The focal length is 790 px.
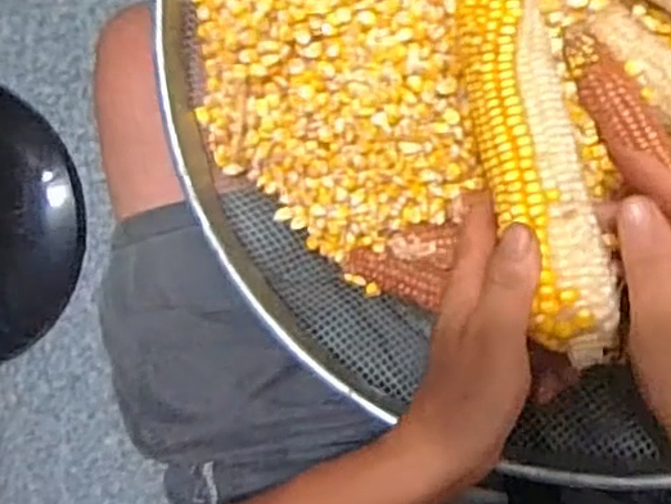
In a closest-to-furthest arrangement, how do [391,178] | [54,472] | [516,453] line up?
[516,453]
[391,178]
[54,472]

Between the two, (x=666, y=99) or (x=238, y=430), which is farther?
(x=238, y=430)

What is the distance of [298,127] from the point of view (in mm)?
478

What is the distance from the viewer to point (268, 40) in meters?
0.480

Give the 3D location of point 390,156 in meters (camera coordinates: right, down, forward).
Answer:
(0.032, -0.055, 0.460)

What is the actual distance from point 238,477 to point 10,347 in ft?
2.185

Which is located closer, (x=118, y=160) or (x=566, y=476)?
(x=566, y=476)

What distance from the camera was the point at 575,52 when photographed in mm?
420

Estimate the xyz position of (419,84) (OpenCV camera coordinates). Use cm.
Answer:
(4.8, -9.4, 44.5)

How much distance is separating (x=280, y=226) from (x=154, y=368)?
0.391 ft

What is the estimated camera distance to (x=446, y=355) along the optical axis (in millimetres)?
358

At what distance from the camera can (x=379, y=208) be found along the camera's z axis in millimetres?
483

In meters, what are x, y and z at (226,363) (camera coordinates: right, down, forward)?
(-0.065, 0.068, 0.486)

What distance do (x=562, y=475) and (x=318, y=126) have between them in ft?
0.797

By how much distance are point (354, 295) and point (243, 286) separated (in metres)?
0.080

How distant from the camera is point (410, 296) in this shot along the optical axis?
0.492m

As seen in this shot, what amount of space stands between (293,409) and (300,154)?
0.155m

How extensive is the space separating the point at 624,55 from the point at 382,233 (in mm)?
173

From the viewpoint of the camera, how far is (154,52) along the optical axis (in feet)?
1.513

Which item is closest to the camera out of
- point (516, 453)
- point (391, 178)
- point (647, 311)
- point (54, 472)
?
point (647, 311)

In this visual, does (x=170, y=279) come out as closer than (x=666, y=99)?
No

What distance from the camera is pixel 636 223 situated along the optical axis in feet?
1.150

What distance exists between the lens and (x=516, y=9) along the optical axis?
0.383m
